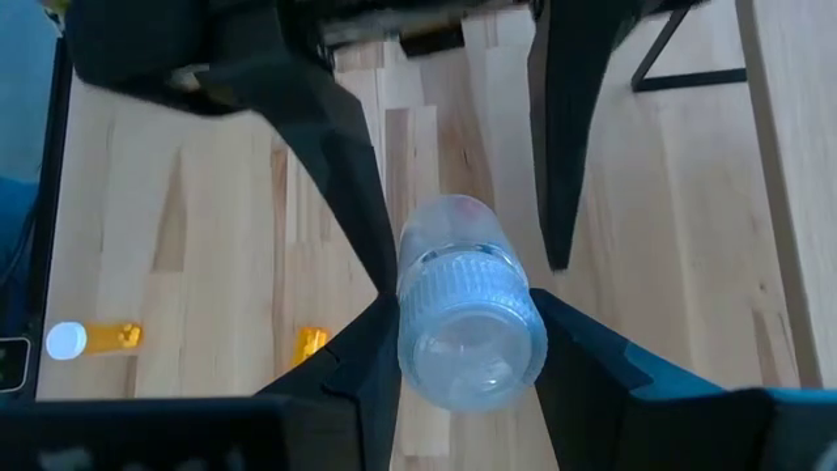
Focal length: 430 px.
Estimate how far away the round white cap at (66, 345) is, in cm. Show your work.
True span: about 2.6 cm
Edges: (66, 322), (66, 359)
Span in the image = 359 - 322 = 37 px
Depth = focal length * true span / span in the image = 430 * 2.6 / 37 = 30.2 cm
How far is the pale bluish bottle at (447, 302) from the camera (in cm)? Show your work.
True span: about 2.8 cm
Edges: (401, 304), (531, 301)
Span in the image = sqrt((531 - 401)^2 + (304 - 301)^2) = 130 px
Depth = focal length * true span / span in the image = 430 * 2.8 / 130 = 9.3 cm
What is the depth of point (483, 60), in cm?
35.6
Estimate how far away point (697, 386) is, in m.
0.06
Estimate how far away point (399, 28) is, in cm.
11.2
